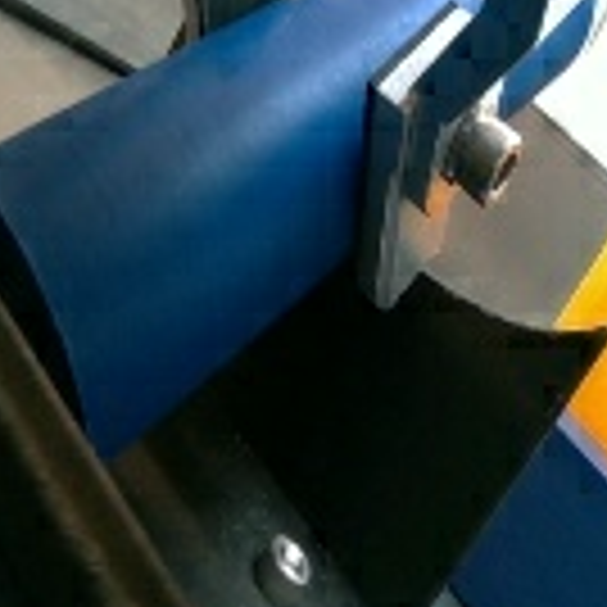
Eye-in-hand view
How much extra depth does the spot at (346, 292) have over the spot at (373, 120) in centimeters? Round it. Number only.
5
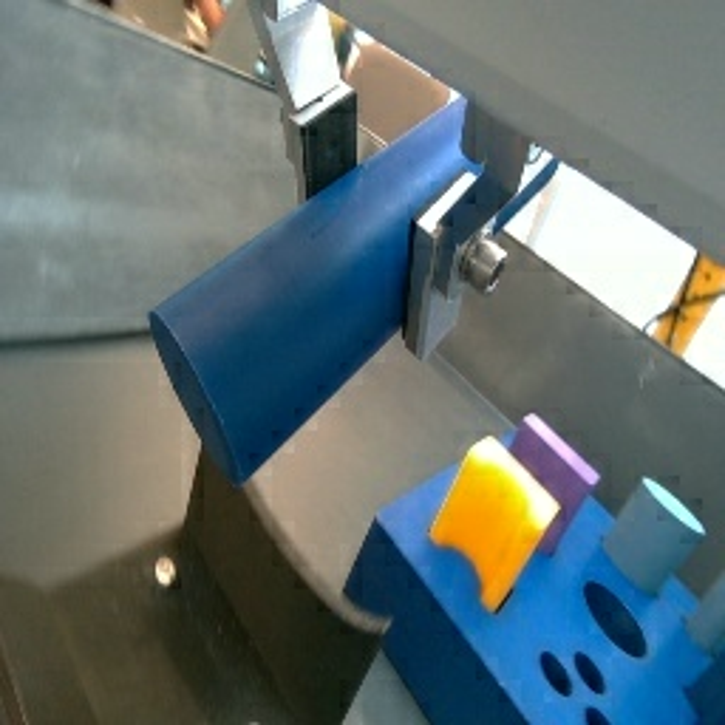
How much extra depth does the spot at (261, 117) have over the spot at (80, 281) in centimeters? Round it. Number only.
17
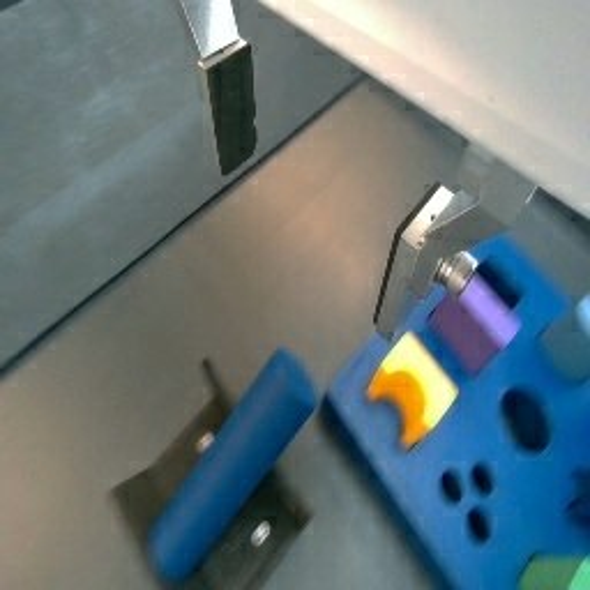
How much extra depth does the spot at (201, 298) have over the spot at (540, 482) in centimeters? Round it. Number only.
10
